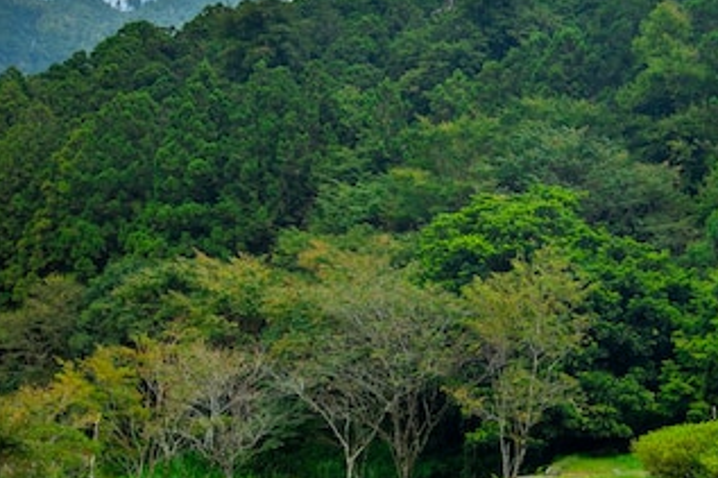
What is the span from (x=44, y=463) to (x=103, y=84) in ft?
115

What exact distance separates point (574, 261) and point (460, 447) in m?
6.41

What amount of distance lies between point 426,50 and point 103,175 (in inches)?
754

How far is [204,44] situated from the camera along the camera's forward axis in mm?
49648

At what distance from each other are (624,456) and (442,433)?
19.9ft

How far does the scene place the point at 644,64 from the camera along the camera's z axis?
40.5 m

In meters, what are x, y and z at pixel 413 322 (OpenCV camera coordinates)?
(1.39, 2.06, 21.28)

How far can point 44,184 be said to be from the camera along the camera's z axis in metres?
40.5

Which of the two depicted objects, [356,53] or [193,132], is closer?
[193,132]

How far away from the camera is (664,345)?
22817 millimetres

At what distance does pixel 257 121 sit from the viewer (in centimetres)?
3958

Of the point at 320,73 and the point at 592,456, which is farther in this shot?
the point at 320,73

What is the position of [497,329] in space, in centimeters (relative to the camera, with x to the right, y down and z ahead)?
(327, 212, 1991)

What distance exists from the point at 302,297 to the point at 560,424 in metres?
8.01

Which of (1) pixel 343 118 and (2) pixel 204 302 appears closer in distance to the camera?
(2) pixel 204 302

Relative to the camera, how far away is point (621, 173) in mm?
30640

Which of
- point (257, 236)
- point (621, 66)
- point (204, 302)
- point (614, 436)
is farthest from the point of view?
point (621, 66)

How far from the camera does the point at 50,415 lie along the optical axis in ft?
68.6

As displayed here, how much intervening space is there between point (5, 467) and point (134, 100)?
96.1ft

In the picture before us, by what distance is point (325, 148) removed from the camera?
129ft

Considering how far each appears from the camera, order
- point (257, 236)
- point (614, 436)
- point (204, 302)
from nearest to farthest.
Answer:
point (614, 436)
point (204, 302)
point (257, 236)

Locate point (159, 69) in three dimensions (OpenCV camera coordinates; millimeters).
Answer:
(-10657, -9249, 46692)

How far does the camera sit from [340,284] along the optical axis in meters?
22.6
